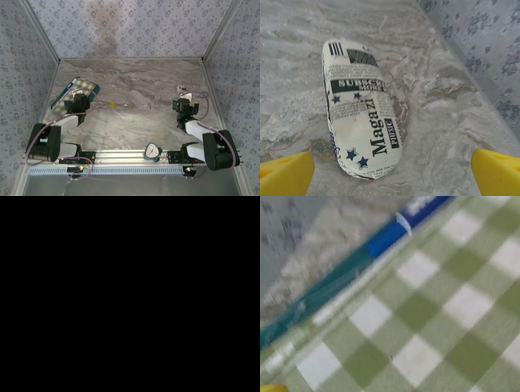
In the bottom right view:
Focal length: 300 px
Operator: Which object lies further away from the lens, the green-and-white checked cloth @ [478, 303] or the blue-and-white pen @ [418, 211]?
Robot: The blue-and-white pen
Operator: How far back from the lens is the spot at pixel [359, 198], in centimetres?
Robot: Approx. 30.9 centimetres
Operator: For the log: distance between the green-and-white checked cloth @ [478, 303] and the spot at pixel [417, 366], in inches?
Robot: Approx. 2.2 inches
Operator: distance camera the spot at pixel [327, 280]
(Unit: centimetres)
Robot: Approx. 24.6 centimetres
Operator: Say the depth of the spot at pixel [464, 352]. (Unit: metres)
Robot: Approx. 0.178 metres
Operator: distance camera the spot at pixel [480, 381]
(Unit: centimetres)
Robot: Approx. 16.6 centimetres
